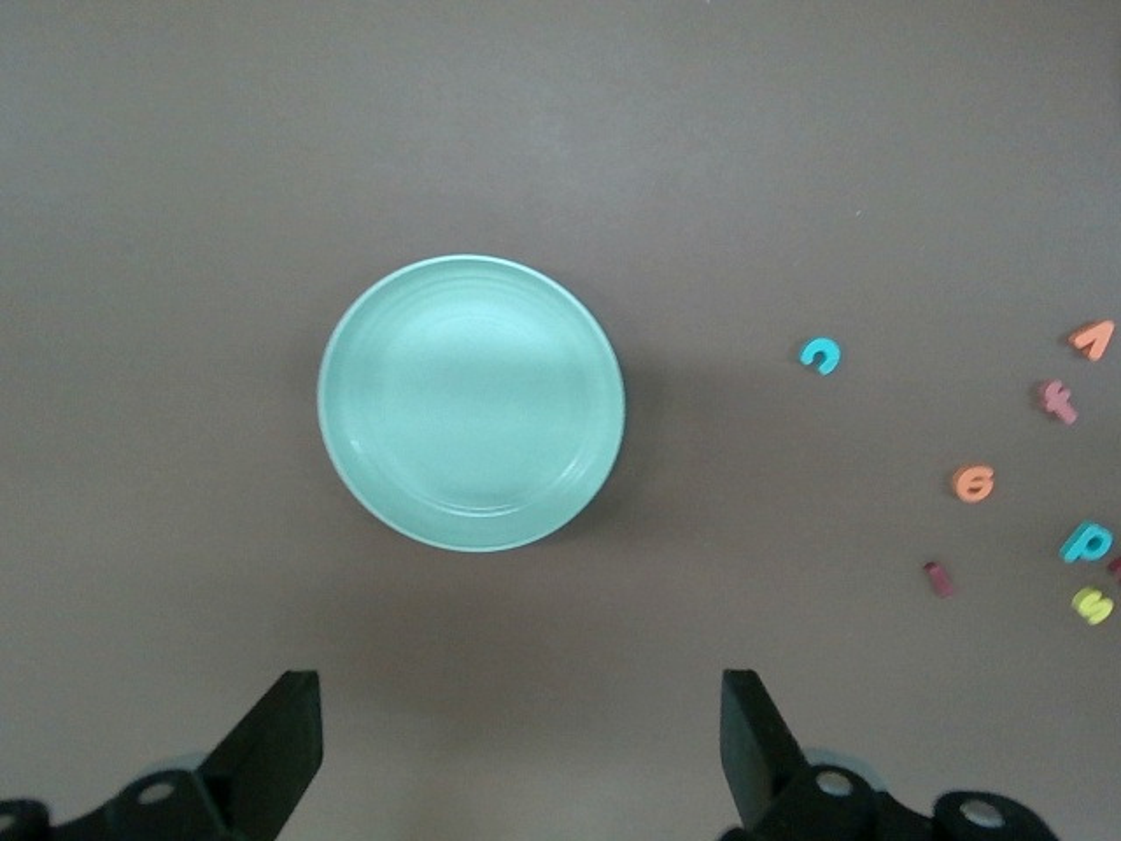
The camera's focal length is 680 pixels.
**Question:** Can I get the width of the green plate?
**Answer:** Somewhere near 19.7 cm.

